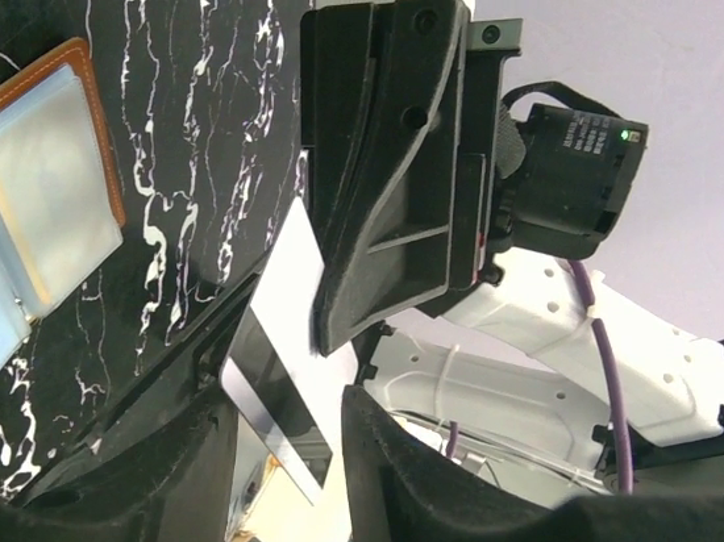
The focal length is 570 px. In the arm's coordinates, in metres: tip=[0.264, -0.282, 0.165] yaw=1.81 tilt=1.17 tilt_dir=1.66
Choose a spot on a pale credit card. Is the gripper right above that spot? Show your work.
Pale credit card: at (287, 341)
Spot straight below the gripper: (282, 386)
Offset right in the image ≈ 0.009 m
Offset up in the image ≈ 0.008 m
Image right, in the arm's axes = (cos(yaw), sin(yaw)) = (cos(1.81), sin(1.81)) = (-0.237, 0.972)
Image up, in the arm's axes = (-sin(yaw), cos(yaw)) = (-0.972, -0.237)
Move = offset right × image right + offset up × image up = 0.009 × (-0.237, 0.972) + 0.008 × (-0.972, -0.237) = (-0.010, 0.007) m
New position = tip + move = (0.264, -0.282) + (-0.010, 0.007) = (0.254, -0.275) m
Length of the move = √((-0.010)² + 0.007²) = 0.012 m
Lined up (within 0.02 m)? 0.012 < 0.02, so yes
